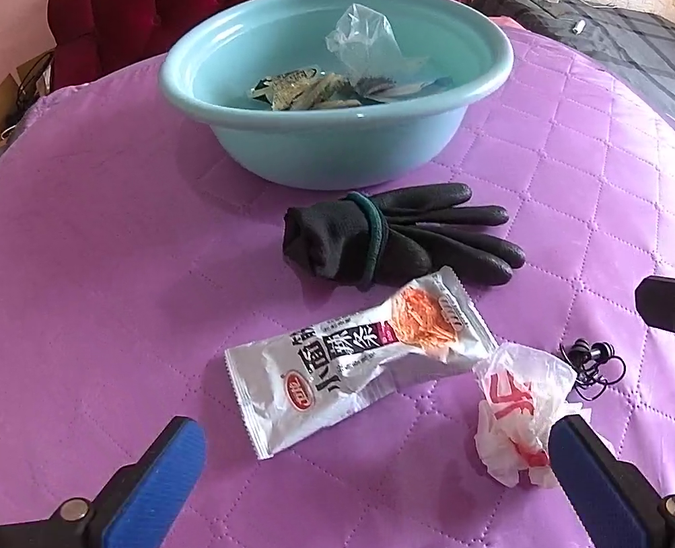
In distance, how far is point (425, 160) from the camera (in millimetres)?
303

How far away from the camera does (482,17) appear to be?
0.964ft

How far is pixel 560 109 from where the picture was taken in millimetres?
358

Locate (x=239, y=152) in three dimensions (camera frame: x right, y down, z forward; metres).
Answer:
(-0.069, -0.086, 0.278)

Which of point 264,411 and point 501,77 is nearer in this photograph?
point 264,411

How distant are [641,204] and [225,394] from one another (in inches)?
13.82

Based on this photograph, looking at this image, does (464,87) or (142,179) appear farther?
(142,179)

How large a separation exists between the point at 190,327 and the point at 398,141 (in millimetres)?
177

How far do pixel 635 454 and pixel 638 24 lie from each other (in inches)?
71.21

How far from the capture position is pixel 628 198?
0.285 m

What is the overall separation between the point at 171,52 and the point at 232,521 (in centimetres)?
33.4

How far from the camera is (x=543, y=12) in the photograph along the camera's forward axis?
1024 millimetres

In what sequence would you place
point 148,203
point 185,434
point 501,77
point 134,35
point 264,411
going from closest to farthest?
point 185,434
point 264,411
point 501,77
point 148,203
point 134,35

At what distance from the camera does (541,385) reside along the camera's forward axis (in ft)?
0.552

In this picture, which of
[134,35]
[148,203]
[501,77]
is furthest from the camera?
[134,35]

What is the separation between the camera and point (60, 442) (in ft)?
0.678

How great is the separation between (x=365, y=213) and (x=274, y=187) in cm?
10.6

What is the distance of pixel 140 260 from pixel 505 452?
0.269 metres

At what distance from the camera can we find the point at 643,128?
34.1 centimetres

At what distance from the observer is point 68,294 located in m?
0.269

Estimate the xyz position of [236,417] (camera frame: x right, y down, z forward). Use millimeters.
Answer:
(-58, 80, 218)

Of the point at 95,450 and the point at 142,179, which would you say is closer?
the point at 95,450

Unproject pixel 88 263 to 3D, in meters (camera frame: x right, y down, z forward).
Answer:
(-0.197, -0.011, 0.285)
